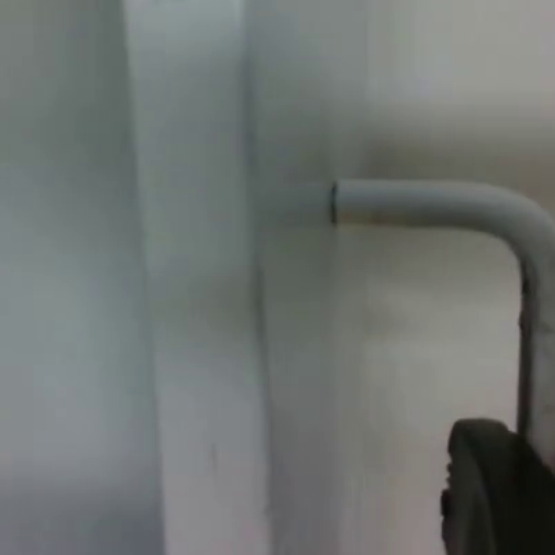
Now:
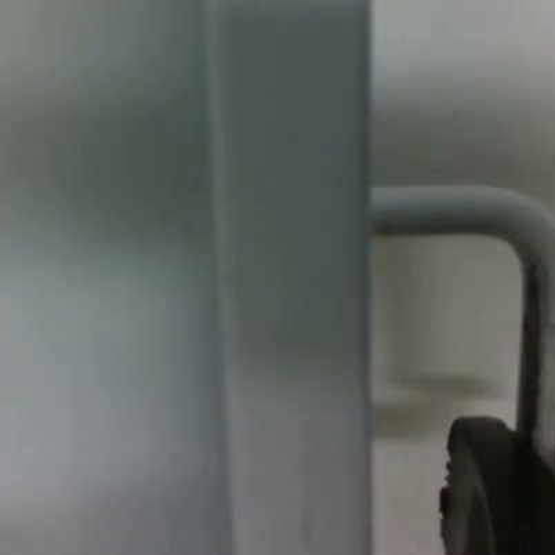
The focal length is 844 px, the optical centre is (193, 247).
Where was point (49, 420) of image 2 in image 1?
out of view
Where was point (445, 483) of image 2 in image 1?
on the gripper
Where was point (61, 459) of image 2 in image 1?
out of view
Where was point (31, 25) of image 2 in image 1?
out of view
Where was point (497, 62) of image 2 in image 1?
out of view
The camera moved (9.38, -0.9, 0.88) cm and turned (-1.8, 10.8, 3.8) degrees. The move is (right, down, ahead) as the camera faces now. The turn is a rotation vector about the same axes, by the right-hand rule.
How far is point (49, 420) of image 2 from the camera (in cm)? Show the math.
Match in image 1: out of view, so can't triangulate
Estimated depth ≈ 13.8 cm
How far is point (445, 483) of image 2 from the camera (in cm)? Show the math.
Match in image 1: it moves with the camera, so can't triangulate
Estimated depth ≈ 12.7 cm
